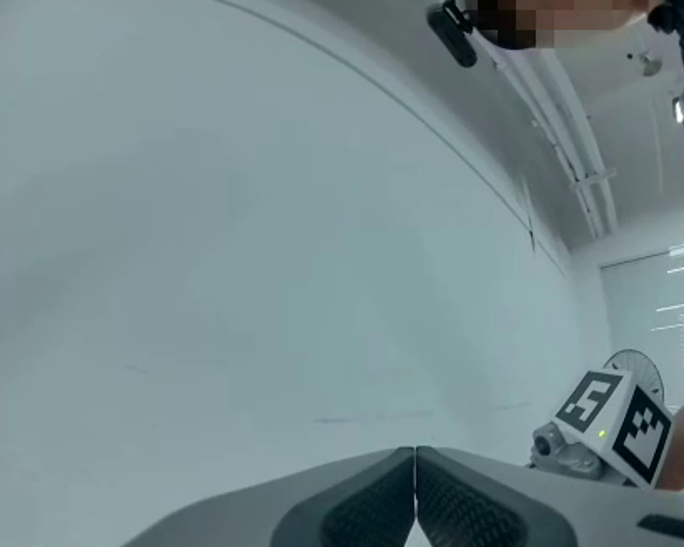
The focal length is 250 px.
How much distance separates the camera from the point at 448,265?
74.0 centimetres

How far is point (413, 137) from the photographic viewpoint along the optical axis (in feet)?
2.81

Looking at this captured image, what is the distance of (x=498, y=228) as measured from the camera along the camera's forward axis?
40.22 inches

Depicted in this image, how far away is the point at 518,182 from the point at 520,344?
3.880 feet

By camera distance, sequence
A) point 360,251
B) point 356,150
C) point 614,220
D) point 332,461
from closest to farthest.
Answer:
point 332,461 < point 360,251 < point 356,150 < point 614,220

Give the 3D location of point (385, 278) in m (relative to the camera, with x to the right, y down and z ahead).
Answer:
(0.102, 0.010, 0.601)

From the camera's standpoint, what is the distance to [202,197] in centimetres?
46.4

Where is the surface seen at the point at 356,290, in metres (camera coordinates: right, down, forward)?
(0.031, 0.036, 0.554)

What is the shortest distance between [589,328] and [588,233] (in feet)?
3.31

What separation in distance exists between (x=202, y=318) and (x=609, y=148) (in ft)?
10.40

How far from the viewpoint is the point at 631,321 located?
124.5cm

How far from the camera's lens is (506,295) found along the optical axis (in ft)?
2.96

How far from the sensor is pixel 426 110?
0.97 m

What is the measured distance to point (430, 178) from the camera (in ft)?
2.72

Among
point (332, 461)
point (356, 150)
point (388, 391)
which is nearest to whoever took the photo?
point (332, 461)

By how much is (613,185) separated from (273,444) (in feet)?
10.93

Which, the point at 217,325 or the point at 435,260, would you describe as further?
the point at 435,260

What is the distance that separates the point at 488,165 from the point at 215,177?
1282 mm

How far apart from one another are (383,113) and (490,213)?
0.62 metres

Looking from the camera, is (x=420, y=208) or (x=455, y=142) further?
(x=455, y=142)

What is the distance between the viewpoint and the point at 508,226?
43.28 inches

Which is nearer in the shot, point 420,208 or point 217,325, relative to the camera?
point 217,325

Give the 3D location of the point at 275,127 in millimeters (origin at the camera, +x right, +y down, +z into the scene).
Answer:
(-164, -340, 586)
